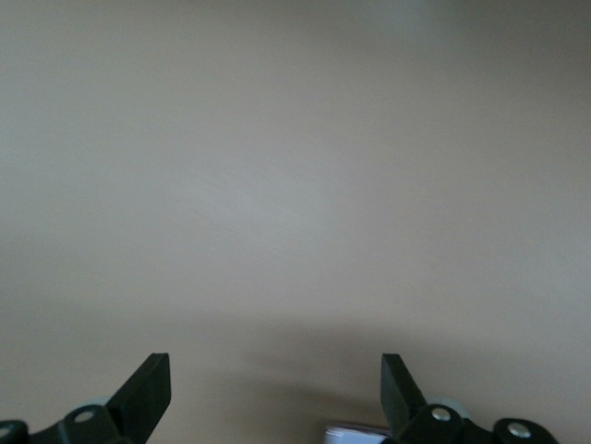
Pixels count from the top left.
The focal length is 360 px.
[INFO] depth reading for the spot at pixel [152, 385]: 13 cm
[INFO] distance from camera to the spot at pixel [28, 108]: 30 cm
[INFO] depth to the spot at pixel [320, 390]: 26 cm
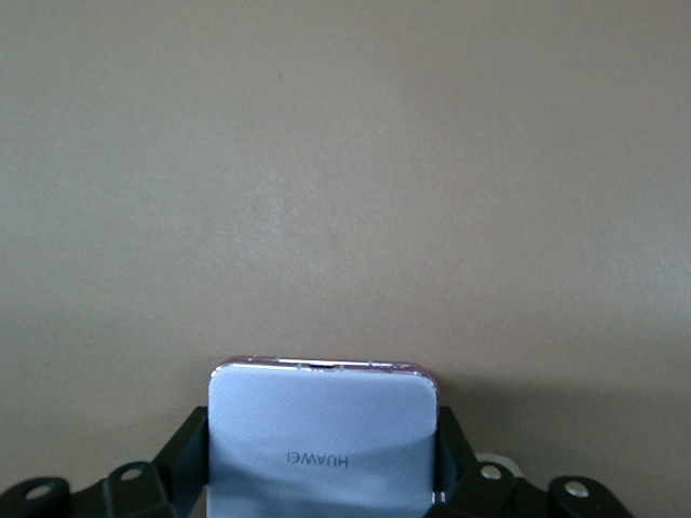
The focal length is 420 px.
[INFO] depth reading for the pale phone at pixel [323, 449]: 13 cm
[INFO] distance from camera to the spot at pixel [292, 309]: 16 cm
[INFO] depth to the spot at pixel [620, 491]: 15 cm
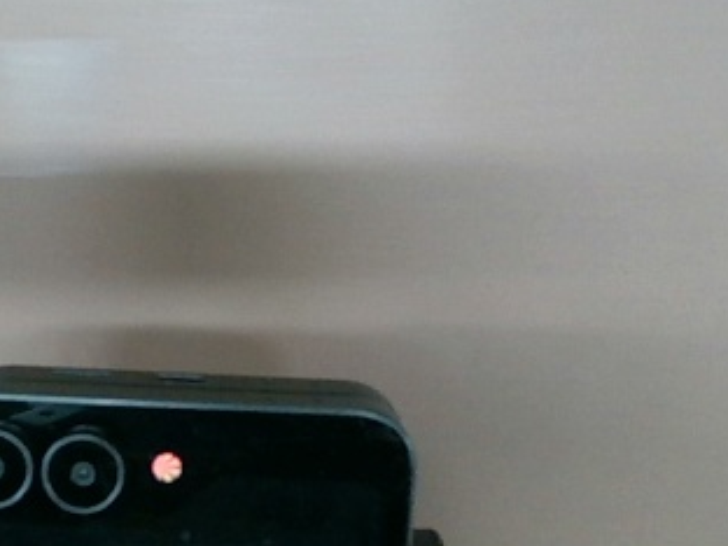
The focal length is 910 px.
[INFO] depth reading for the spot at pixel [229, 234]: 21 cm
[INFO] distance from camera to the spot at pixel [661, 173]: 22 cm
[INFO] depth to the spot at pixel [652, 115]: 22 cm
